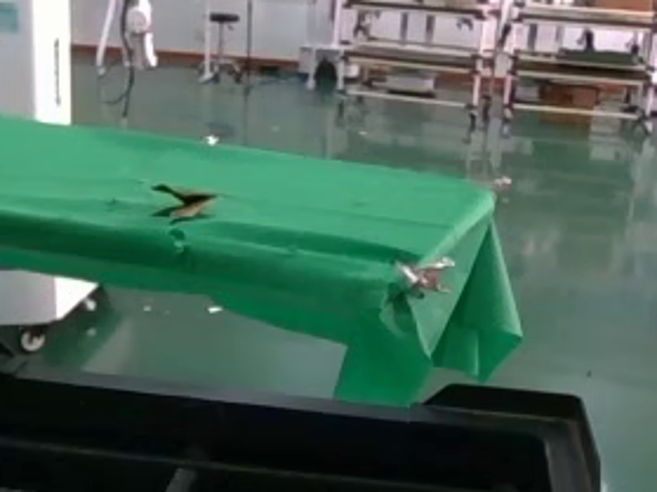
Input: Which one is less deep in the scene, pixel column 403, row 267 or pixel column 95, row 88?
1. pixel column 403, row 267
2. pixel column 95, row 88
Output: 1
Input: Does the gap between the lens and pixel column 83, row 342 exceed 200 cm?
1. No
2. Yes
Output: 2
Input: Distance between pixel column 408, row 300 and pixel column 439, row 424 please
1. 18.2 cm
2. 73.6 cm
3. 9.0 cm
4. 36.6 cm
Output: 4
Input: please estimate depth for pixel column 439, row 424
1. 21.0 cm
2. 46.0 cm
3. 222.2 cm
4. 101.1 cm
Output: 2
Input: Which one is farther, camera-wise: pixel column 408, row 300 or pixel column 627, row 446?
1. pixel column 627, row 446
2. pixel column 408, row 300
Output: 1
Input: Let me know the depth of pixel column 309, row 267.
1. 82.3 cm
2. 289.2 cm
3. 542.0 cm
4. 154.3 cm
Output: 1
